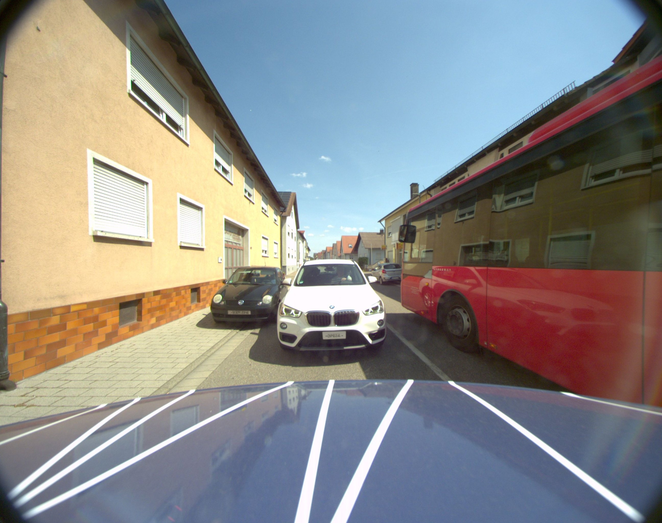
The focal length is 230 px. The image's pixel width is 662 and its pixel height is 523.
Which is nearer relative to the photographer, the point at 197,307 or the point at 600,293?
the point at 600,293

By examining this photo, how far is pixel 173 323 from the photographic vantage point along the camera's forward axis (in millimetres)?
5974

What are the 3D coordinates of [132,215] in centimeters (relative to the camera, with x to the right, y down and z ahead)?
(-416, -100, 484)

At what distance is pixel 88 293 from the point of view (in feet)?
12.7

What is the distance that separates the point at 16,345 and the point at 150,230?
9.84ft

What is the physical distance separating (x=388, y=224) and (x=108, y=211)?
26.3 meters

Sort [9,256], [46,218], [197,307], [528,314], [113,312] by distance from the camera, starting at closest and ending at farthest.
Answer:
[528,314] → [9,256] → [46,218] → [113,312] → [197,307]

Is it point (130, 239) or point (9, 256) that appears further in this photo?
point (130, 239)

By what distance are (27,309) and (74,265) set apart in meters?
0.82

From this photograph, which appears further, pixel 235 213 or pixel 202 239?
pixel 235 213

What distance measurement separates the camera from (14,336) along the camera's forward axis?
9.35 ft

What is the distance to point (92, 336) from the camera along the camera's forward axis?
12.6 ft

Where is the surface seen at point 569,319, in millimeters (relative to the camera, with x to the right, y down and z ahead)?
(2173, 505, 2128)

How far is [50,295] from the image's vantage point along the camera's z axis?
332cm

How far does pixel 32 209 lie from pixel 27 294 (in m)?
1.14

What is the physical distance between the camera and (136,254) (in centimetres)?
485

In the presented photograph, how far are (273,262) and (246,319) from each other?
14212 millimetres

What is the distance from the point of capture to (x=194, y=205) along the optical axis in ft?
23.2

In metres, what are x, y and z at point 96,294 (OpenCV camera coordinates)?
(-4.06, 0.52, 4.00)

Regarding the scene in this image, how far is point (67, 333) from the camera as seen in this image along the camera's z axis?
3.46 metres

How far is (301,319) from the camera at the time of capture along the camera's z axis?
345 cm

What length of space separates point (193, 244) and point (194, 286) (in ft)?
4.31

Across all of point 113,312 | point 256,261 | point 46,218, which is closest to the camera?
point 46,218
